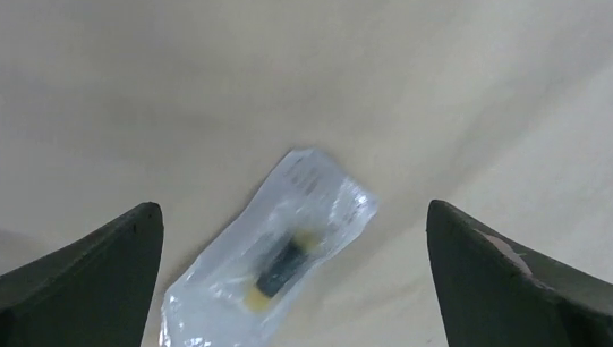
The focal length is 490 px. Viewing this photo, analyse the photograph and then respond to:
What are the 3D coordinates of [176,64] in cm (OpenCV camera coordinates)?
(-4.9, -4.1, 18.1)

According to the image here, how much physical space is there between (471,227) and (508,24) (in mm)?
104

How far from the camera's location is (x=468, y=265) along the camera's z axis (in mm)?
112

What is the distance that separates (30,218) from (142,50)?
86mm

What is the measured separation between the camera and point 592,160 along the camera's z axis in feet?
0.68

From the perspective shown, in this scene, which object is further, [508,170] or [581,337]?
[508,170]

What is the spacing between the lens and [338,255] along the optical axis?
0.22m

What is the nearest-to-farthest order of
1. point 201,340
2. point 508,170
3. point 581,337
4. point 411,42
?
point 581,337, point 411,42, point 508,170, point 201,340

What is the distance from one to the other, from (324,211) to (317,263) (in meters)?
0.03

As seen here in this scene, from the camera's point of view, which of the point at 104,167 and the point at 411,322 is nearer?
the point at 104,167

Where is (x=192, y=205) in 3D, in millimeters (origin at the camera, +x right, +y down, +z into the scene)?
(-48, 13, 204)

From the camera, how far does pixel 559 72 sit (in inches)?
7.55

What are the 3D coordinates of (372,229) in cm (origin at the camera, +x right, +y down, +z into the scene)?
(2.8, 2.4, 21.5)

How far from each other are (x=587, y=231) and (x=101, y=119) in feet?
0.71

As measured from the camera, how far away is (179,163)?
197 millimetres

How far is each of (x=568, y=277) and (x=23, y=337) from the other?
9.1 cm

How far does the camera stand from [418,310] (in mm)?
234

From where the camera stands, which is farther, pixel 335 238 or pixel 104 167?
pixel 335 238

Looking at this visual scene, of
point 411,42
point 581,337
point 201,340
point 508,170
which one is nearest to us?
point 581,337

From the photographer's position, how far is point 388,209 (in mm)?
212

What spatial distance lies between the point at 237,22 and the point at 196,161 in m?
0.06

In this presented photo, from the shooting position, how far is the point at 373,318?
0.23m

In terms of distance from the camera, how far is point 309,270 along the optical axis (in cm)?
22.1
